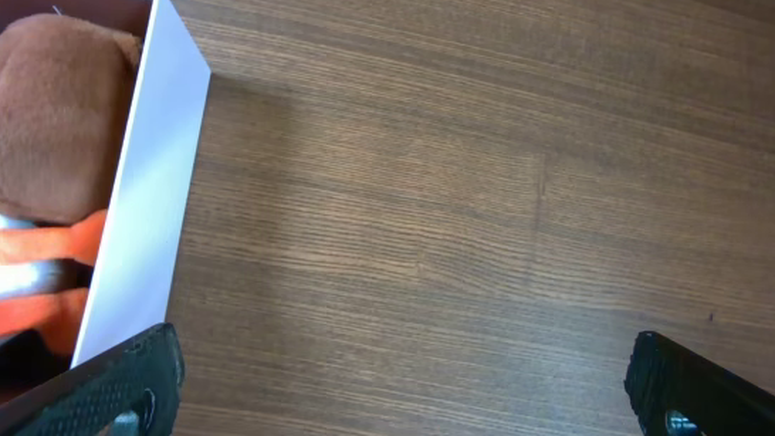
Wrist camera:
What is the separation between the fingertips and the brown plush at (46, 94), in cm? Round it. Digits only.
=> 21
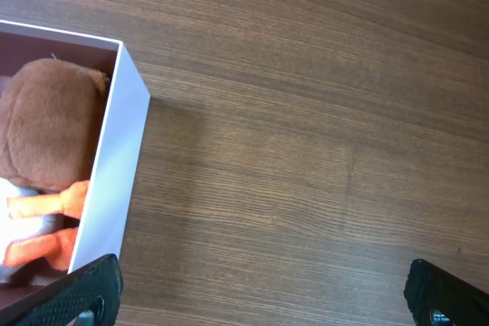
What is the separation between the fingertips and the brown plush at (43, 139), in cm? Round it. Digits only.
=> 20
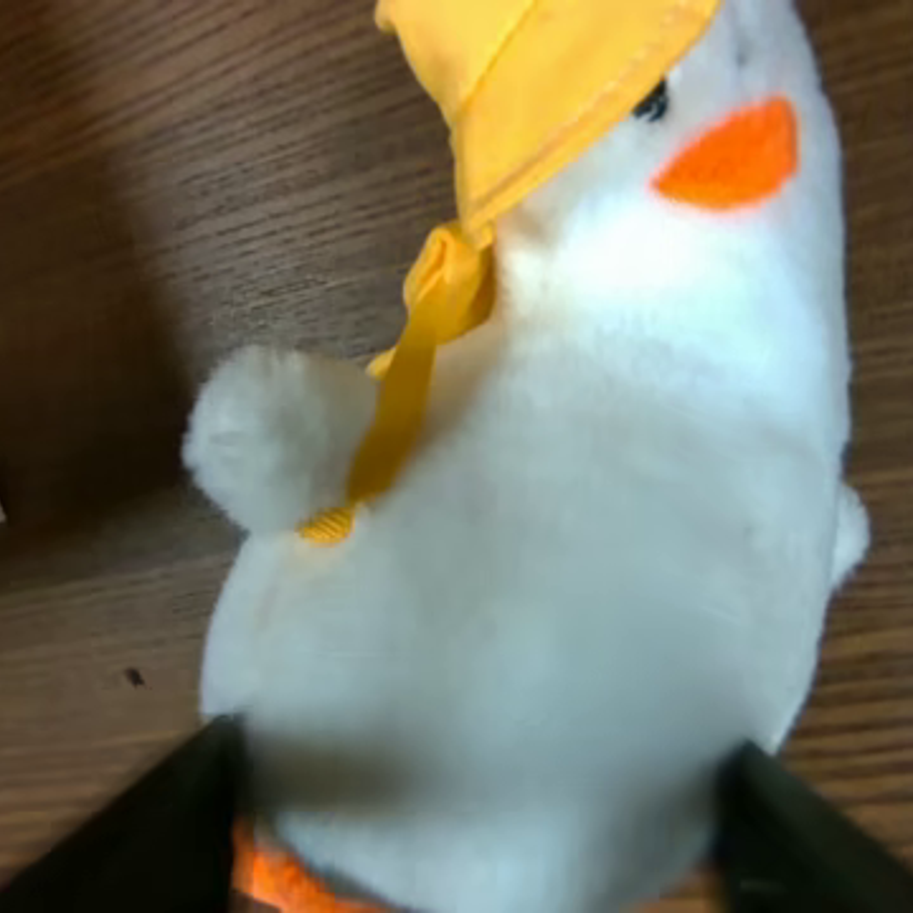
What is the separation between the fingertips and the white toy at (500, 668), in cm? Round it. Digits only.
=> 2
